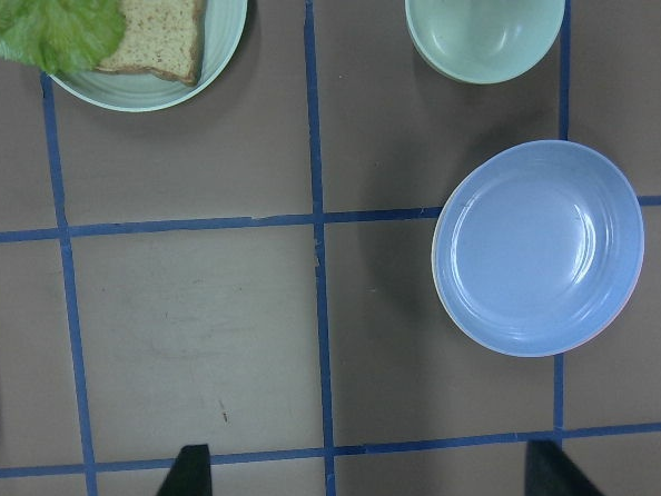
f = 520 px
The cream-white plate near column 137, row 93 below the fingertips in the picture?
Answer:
no
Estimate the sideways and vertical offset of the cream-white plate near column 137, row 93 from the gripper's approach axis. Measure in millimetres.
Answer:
left: 186; up: 181
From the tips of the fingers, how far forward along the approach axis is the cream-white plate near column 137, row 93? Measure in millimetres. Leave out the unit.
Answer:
332
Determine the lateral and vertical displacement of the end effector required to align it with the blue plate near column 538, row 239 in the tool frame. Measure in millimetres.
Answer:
right: 196; up: 46
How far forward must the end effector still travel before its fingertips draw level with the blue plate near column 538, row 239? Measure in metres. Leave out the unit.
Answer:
0.360
